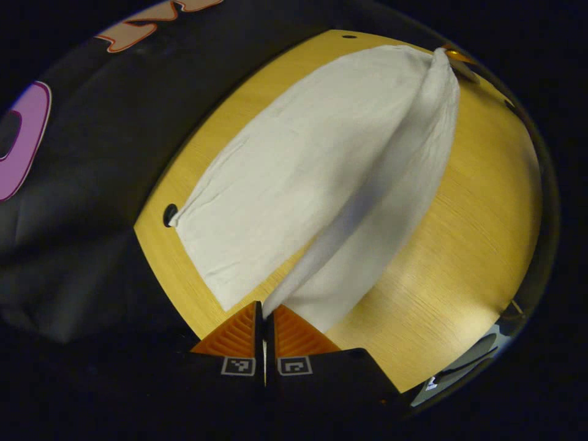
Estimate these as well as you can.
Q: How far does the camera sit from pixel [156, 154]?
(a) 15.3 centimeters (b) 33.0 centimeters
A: (b) 33.0 centimeters
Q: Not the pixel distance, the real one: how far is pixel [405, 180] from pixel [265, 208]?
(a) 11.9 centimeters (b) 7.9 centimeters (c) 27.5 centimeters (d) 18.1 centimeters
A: (d) 18.1 centimeters
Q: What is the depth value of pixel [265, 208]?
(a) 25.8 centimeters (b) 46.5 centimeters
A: (a) 25.8 centimeters
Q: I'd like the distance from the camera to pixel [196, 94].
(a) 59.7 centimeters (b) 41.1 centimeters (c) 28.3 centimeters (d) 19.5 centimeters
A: (c) 28.3 centimeters
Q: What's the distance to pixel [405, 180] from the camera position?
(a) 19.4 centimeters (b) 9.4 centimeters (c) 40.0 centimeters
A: (a) 19.4 centimeters
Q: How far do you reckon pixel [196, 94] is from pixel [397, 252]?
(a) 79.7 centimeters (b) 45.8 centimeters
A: (b) 45.8 centimeters
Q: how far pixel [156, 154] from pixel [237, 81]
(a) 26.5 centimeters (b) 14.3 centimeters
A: (a) 26.5 centimeters
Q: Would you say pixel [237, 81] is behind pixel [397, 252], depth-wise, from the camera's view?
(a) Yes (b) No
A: (a) Yes
